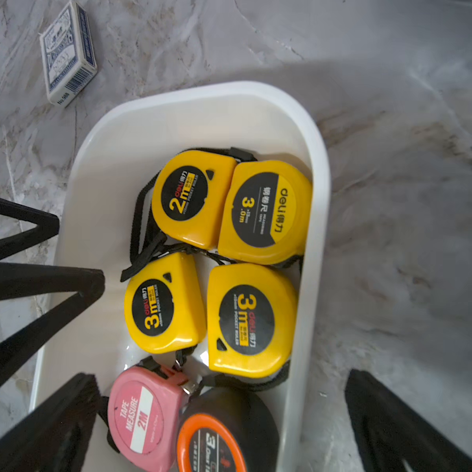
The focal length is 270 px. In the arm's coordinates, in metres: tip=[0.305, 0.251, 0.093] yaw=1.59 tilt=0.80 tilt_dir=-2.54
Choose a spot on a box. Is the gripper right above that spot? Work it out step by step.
Box: pixel (70, 67)
Where the gripper would land: (270, 356)
Offset right in the image ≈ -0.213 m
Offset up in the image ≈ 0.244 m
Image right, in the arm's axes = (cos(yaw), sin(yaw)) = (cos(1.59), sin(1.59)) = (-0.019, 1.000)
Image up, in the arm's axes = (-sin(yaw), cos(yaw)) = (-1.000, -0.019)
Move = offset right · image right + offset up · image up = -0.213 · (-0.019, 1.000) + 0.244 · (-1.000, -0.019) = (-0.240, -0.218) m
Target = tip + move = (0.305, 0.251) + (-0.240, -0.218) = (0.065, 0.033) m
Distance to move = √((-0.240)² + (-0.218)²) = 0.324 m
Lined up (within 0.02 m)? 0.324 ≥ 0.02, so no
